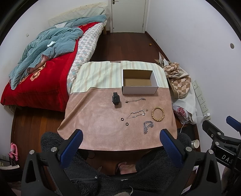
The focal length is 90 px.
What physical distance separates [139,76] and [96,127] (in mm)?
369

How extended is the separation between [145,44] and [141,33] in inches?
29.12

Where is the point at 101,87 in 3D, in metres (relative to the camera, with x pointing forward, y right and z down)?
(0.507, -0.111, -0.084)

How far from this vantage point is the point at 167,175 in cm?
24.1

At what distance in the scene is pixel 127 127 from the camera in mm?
406

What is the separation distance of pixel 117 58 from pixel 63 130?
1.29m

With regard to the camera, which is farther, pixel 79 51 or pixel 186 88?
pixel 186 88

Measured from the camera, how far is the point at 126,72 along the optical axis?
49.6cm

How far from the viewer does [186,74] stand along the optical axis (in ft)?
2.48

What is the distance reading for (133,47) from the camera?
1.53m

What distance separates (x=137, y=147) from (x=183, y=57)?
117.0cm

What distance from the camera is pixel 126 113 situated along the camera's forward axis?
0.44 m

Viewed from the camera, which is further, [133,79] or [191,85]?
[191,85]

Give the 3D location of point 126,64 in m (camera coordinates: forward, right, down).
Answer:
(0.597, 0.037, -0.258)

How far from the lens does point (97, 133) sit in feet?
1.28

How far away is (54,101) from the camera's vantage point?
587 mm

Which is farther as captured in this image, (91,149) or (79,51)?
(79,51)
